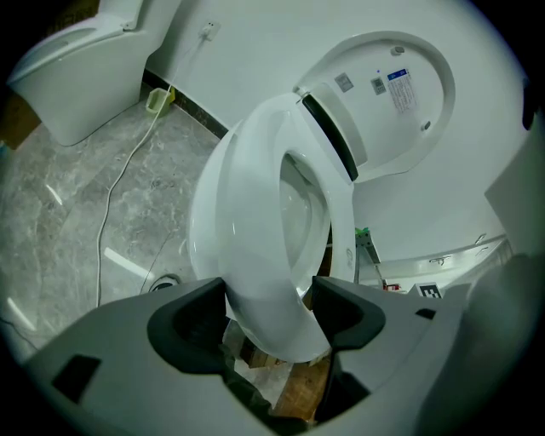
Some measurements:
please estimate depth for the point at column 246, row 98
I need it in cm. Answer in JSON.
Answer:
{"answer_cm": 46.0}
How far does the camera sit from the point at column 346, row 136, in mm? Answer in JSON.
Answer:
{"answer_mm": 361}
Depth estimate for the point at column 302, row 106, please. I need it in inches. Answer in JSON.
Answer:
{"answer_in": 10.3}
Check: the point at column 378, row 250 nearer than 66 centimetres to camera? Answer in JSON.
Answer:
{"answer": false}
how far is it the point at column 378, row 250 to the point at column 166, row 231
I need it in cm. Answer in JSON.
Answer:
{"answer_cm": 182.0}
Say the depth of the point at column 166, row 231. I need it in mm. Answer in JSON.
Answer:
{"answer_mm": 439}
